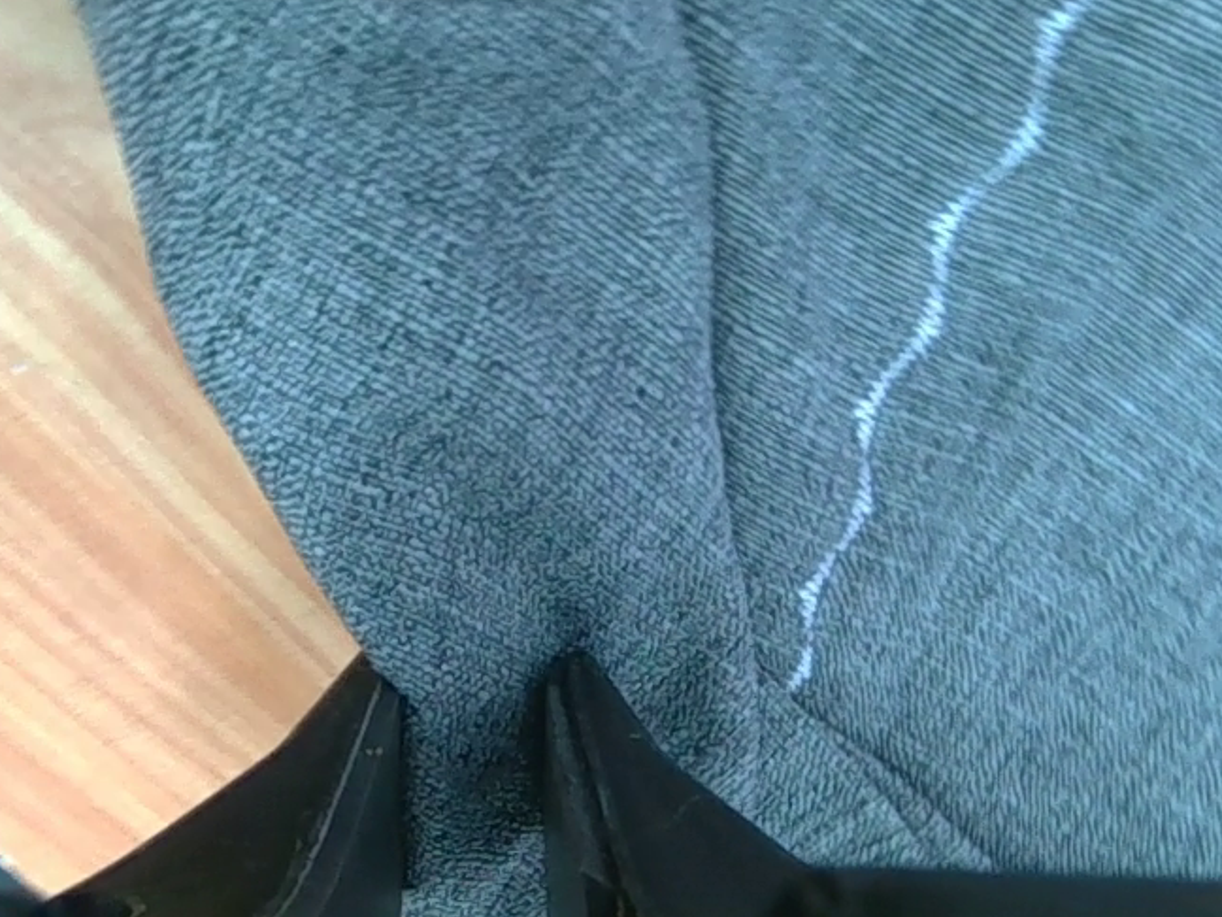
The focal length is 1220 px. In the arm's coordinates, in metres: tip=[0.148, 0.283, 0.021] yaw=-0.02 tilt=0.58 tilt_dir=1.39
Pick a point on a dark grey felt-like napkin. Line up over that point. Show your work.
Dark grey felt-like napkin: at (1034, 233)
Going straight down, the gripper lands at: (464, 681)
Gap right in the picture ~ 0.071 m
Gap up in the picture ~ 0.052 m
Picture right, in the arm's axes = (cos(yaw), sin(yaw)) = (cos(-0.02), sin(-0.02)) = (1.000, -0.020)
Picture up, in the arm's axes = (-sin(yaw), cos(yaw)) = (0.020, 1.000)
Move = gap right * picture right + gap up * picture up = 0.071 * (1.000, -0.020) + 0.052 * (0.020, 1.000) = (0.072, 0.051) m
Goal = tip + move = (0.148, 0.283) + (0.072, 0.051) = (0.220, 0.334) m
Length of the move = sqrt(0.072**2 + 0.051**2) = 0.088 m
Already lined up (within 0.02 m)? 0.088 >= 0.02, so no
